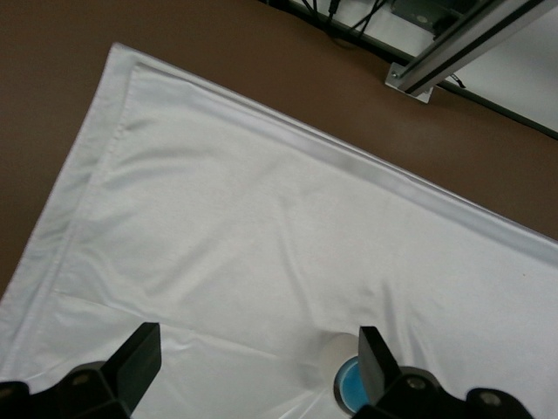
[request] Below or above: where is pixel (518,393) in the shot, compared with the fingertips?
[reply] Below.
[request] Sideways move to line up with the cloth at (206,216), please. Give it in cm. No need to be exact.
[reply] 10 centimeters to the left.
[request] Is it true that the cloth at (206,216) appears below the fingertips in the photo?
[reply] No.
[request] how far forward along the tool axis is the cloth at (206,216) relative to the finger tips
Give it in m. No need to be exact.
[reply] 0.35 meters.
